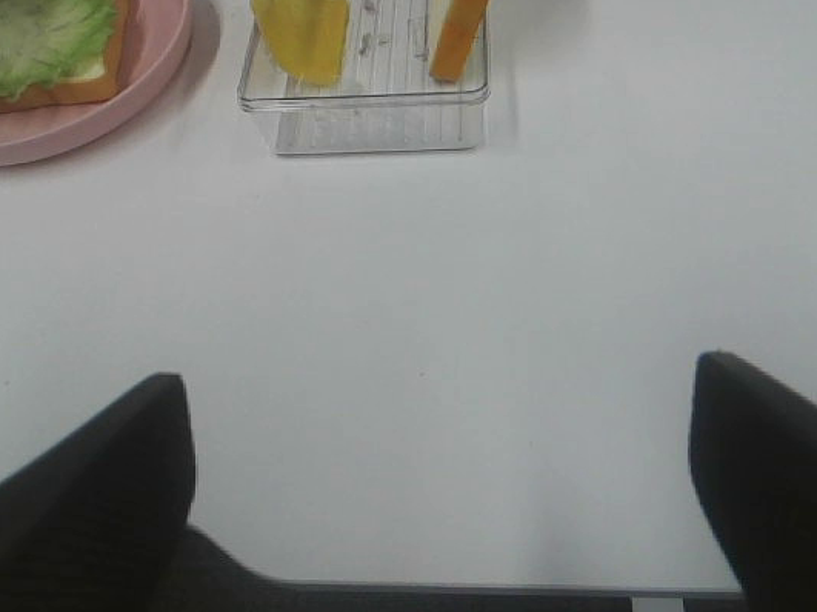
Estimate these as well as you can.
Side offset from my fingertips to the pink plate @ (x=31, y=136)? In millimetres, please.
215 mm left

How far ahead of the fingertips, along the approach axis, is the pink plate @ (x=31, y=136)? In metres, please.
around 0.323 m

